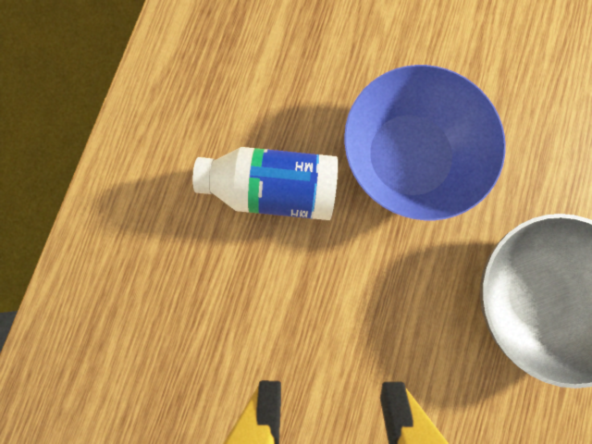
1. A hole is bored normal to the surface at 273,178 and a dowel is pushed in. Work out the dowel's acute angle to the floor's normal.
About 6°.
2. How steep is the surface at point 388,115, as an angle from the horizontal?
About 46°.
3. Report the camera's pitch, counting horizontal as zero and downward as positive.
About 82°.
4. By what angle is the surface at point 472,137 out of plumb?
About 39°.
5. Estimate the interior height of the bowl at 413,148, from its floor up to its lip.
About 38mm.
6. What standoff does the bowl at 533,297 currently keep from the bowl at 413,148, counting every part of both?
About 33mm.
